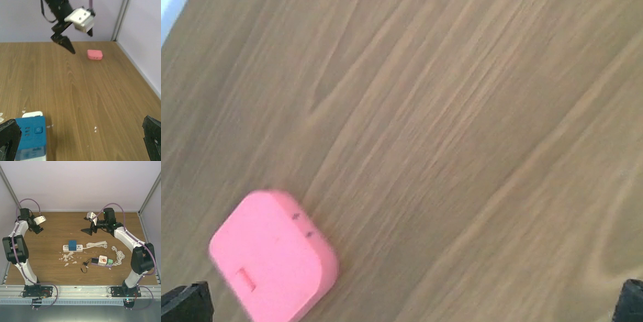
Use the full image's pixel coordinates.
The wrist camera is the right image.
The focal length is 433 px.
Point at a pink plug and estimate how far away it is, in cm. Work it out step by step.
Location: (274, 263)
Opposite edges: (237, 207), (309, 309)
Size in pixels = √((309 − 237)² + (309 − 207)²) = 125 px
Physical size ≈ 6.6 cm
Distance = focal length × physical size ÷ size in pixels = 433 × 6.6 ÷ 125 = 22.9 cm
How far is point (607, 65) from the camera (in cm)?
18.3
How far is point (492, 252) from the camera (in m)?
0.20
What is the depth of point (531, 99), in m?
0.19
